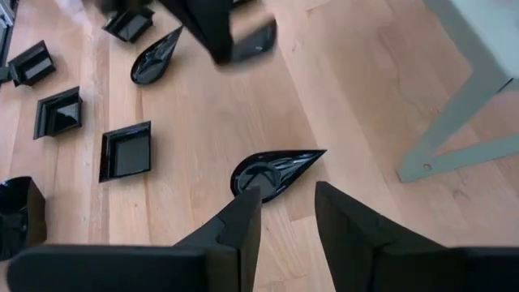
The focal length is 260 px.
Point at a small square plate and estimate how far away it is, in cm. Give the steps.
Location: (126, 142)
Edge pixels: (124, 127), (124, 176)
Size in pixels = 176 - 127 = 49 px
True size ≈ 5.7 cm
Depth = focal length · true size / size in pixels = 260 · 5.7 / 49 = 30.2 cm
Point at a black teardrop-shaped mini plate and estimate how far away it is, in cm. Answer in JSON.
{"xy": [152, 62], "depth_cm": 33.7}
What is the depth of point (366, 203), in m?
0.235
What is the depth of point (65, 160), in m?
0.317
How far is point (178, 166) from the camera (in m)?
0.285
